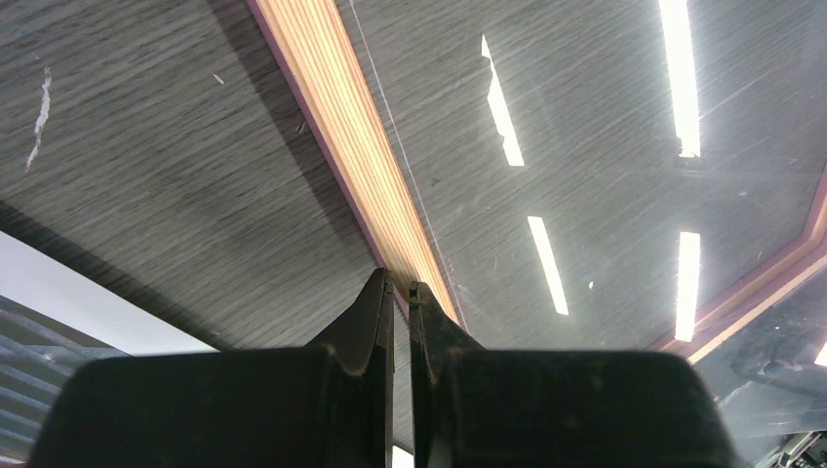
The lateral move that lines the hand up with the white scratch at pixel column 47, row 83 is 8.3 centimeters to the left.
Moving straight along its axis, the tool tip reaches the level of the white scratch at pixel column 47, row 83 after 0.9 centimeters.
